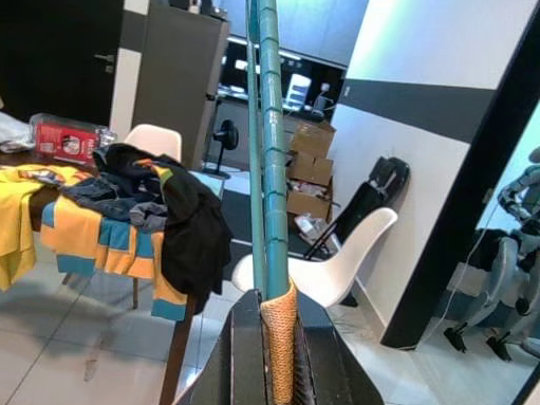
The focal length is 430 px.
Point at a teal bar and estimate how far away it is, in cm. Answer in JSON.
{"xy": [279, 214], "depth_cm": 9.6}
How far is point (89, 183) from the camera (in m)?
1.06
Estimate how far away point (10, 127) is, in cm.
132.4
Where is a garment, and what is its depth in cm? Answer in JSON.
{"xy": [147, 215], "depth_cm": 99.2}
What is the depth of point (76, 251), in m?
0.97
